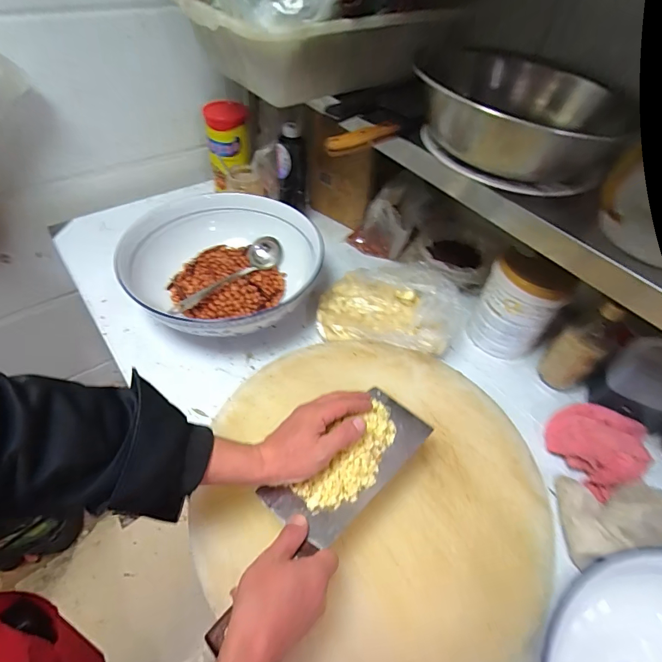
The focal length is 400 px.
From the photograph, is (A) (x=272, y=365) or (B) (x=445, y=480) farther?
(A) (x=272, y=365)

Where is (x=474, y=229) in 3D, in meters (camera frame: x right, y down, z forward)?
(0.324, -0.228, 0.905)

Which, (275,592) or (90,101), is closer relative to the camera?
(275,592)

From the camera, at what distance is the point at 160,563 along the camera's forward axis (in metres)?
1.238

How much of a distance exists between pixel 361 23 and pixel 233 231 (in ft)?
1.404

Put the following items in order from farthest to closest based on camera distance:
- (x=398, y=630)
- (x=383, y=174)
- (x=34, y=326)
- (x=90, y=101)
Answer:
(x=34, y=326) → (x=90, y=101) → (x=383, y=174) → (x=398, y=630)

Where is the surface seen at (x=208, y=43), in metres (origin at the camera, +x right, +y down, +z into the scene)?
(-0.207, -0.485, 0.676)

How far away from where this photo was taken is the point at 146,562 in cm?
124.1

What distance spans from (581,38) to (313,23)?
0.551 metres

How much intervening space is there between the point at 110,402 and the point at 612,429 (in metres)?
0.699

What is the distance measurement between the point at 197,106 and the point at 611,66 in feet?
2.924

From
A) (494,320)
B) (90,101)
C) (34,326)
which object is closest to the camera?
(494,320)

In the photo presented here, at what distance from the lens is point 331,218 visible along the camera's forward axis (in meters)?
1.033

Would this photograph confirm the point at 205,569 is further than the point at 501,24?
No

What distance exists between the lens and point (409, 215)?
93.5cm

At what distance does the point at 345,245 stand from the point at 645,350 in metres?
0.607

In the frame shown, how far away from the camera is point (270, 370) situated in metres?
0.636

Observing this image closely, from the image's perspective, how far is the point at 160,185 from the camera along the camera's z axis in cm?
106.1

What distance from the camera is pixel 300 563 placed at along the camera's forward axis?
36.9 centimetres

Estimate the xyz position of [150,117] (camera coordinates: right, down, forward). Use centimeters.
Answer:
(-45.6, -53.9, 101.1)

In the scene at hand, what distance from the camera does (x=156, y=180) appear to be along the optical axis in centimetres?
105.1

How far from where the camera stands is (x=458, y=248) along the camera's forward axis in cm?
90.8

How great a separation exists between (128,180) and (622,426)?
117.9 centimetres
